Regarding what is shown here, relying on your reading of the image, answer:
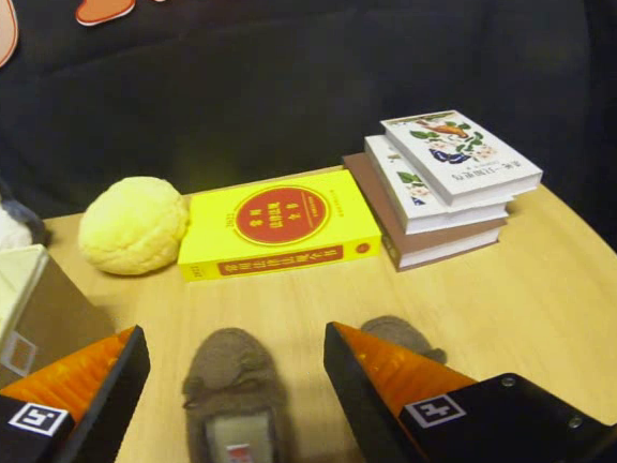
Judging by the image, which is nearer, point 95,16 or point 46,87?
point 95,16

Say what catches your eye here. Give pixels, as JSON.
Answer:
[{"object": "counter", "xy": [533, 303]}]

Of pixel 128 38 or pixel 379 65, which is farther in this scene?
pixel 379 65

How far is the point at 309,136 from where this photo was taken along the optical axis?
640 millimetres

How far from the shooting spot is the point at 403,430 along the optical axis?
77 mm

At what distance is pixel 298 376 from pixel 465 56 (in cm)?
68.9

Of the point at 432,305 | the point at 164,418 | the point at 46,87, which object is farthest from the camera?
the point at 46,87

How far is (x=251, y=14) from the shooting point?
46.2 centimetres

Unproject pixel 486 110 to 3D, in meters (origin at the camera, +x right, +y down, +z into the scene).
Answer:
(0.410, -0.280, 0.666)

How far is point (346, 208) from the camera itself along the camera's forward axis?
483 mm

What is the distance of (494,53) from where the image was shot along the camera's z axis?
574 mm

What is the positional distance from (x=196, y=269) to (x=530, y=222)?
0.49m

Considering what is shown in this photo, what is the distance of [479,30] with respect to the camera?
1.766ft

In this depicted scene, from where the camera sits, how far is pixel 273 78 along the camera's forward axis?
551mm

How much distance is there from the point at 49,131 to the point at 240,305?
579 millimetres

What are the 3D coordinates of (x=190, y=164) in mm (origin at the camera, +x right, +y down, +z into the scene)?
(-230, -149, 648)

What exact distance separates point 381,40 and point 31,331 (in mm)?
685

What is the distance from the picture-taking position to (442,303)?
380mm
